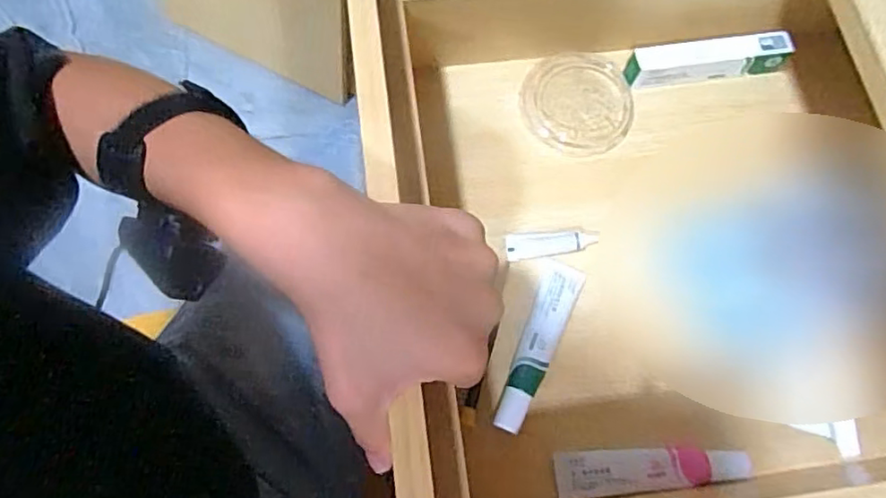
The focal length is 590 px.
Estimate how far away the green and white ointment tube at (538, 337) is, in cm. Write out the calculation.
Endpoints: (566, 264), (504, 432)
Actual span ≈ 11.8 cm
Apparent span = √((566 − 504)² + (432 − 264)²) = 179 px
Distance from the camera = focal length × actual span / apparent span = 590 × 11.8 / 179 = 38.9 cm
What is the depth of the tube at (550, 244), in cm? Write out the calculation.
Endpoints: (503, 249), (598, 241)
Actual span ≈ 6.7 cm
Apparent span = √((598 − 503)² + (249 − 241)²) = 95 px
Distance from the camera = focal length × actual span / apparent span = 590 × 6.7 / 95 = 41.6 cm
